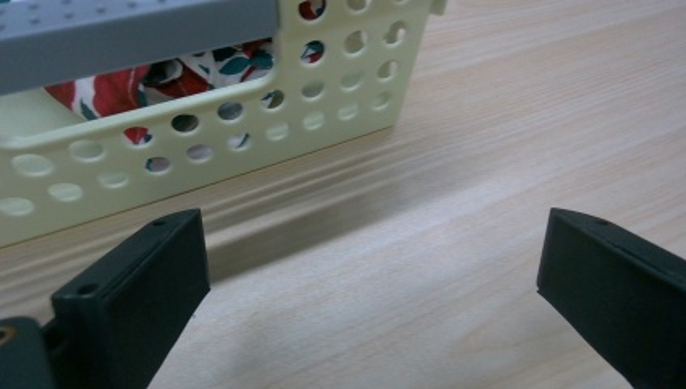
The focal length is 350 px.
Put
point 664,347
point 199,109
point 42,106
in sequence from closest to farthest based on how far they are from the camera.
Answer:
point 664,347 → point 199,109 → point 42,106

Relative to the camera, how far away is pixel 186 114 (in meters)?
0.118

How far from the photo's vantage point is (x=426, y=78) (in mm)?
190

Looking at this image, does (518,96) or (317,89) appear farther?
(518,96)

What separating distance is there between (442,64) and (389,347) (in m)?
0.154

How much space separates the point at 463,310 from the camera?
0.405 feet

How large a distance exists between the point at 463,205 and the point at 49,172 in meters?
0.148

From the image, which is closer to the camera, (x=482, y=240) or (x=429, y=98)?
(x=482, y=240)

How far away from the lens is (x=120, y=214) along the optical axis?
0.137 m

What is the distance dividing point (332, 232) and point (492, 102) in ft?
0.369

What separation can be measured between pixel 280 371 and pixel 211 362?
0.073 feet

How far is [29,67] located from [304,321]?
0.323 feet

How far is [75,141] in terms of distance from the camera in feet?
0.345

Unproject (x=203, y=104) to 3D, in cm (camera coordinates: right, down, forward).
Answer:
(-4.4, -2.8, 10.9)

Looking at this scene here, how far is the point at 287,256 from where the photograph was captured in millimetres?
131

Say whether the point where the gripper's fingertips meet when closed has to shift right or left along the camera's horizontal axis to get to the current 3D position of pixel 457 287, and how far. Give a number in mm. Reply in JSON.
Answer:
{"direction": "right", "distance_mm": 32}

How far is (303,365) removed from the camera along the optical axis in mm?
112

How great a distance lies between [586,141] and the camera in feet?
0.558

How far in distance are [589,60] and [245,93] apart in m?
0.205

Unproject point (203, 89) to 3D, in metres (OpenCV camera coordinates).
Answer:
(-0.060, -0.045, 0.151)

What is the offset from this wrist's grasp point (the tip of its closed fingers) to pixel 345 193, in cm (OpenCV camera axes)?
(-0.9, -0.8, 3.4)

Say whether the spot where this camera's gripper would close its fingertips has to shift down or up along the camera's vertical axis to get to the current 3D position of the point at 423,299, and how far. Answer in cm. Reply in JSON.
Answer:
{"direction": "down", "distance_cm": 3.0}

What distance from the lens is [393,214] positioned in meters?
0.143

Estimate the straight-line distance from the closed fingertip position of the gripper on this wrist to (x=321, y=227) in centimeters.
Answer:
3.1

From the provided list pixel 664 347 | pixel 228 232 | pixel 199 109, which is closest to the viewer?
pixel 664 347

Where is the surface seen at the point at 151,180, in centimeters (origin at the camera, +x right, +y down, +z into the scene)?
(-7.1, -0.5, 13.0)

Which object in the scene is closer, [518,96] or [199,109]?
[199,109]
